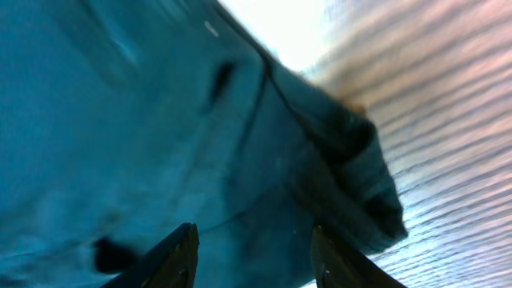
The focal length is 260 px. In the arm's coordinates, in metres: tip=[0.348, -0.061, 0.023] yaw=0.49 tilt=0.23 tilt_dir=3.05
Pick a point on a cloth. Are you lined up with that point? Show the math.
Cloth: at (166, 132)
Spot straight below the gripper: (268, 189)
Error right in the picture ≈ -0.054 m
Error up in the picture ≈ 0.026 m
Picture right, in the arm's axes = (cos(yaw), sin(yaw)) = (cos(0.49), sin(0.49)) = (0.882, 0.471)
Picture up, in the arm's axes = (-sin(yaw), cos(yaw)) = (-0.471, 0.882)
Move = error right × picture right + error up × picture up = -0.054 × (0.882, 0.471) + 0.026 × (-0.471, 0.882) = (-0.060, -0.003) m
Target = tip + move = (0.348, -0.061) + (-0.060, -0.003) = (0.288, -0.064) m
Distance to move = √((-0.060)² + (-0.003)²) = 0.060 m
Lined up (within 0.02 m)? 0.060 ≥ 0.02, so no
